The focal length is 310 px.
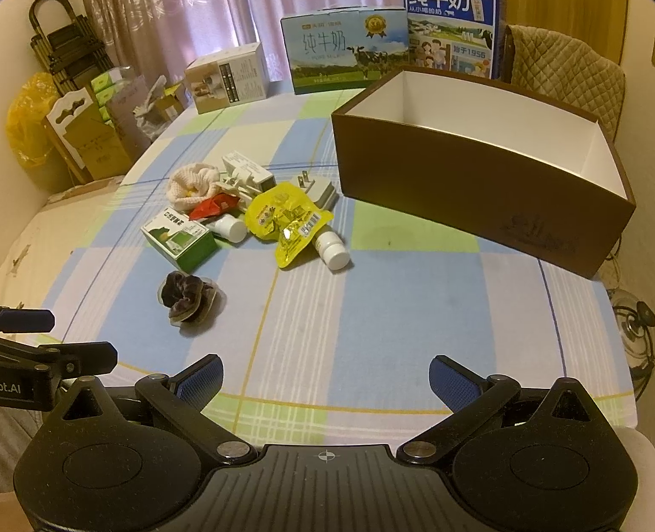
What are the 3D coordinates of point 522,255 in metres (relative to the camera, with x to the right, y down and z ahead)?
(0.223, -0.014, 0.315)

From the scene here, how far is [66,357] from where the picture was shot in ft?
0.385

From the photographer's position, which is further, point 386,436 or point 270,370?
point 270,370

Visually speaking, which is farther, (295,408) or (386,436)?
(295,408)

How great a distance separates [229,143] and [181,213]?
0.239m

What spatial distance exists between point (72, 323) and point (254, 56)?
0.648 metres

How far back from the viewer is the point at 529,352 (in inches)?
9.61

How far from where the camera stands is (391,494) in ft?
0.143

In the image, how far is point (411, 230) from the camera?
0.361 meters

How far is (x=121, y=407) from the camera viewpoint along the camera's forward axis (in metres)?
0.071

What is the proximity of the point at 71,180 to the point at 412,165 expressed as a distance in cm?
167.3

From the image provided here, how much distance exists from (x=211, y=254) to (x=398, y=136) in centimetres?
25.7

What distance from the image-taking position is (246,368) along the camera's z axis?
0.274 meters

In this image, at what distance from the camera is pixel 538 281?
0.953 feet

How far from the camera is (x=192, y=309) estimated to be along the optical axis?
28.7 centimetres

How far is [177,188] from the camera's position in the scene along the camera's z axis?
1.269 feet

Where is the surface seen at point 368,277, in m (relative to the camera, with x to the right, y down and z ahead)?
(0.042, 0.012, 0.325)

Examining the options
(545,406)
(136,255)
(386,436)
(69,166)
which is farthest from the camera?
(69,166)

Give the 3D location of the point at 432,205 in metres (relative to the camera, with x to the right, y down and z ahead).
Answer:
(0.121, -0.070, 0.349)

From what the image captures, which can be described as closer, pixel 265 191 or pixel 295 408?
pixel 295 408

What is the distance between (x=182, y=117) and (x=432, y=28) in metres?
0.657

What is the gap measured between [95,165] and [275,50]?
105.7 centimetres

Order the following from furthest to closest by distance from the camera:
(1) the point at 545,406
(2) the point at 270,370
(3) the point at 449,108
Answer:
1. (3) the point at 449,108
2. (2) the point at 270,370
3. (1) the point at 545,406
